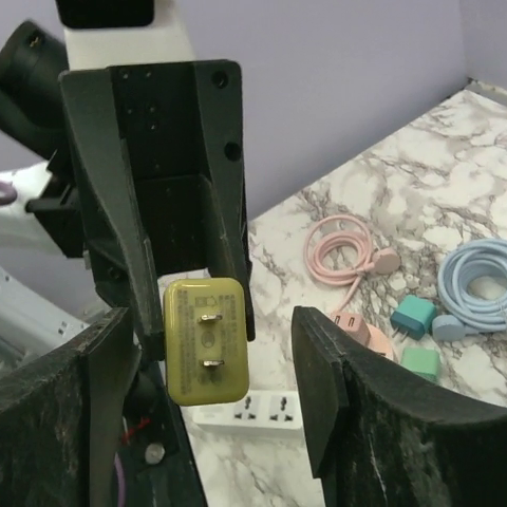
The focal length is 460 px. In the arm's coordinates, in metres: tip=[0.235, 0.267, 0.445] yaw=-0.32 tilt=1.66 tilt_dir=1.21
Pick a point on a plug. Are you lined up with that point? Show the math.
Plug: pixel (206, 340)
Going straight down, the gripper lands at: (213, 313)
Error right in the image ≈ -0.002 m
Error up in the image ≈ -0.011 m
Image right, in the arm's axes = (cos(yaw), sin(yaw)) = (cos(-0.32), sin(-0.32)) = (0.949, -0.315)
Image up, in the arm's axes = (-sin(yaw), cos(yaw)) = (0.315, 0.949)
Move = error right × image right + error up × image up = -0.002 × (0.949, -0.315) + (-0.011) × (0.315, 0.949) = (-0.005, -0.010) m
Goal = tip + move = (0.235, 0.267) + (-0.005, -0.010) = (0.230, 0.257) m
Distance to move = √((-0.005)² + (-0.010)²) = 0.011 m
Lined up (within 0.02 m)? 0.011 < 0.02, so yes
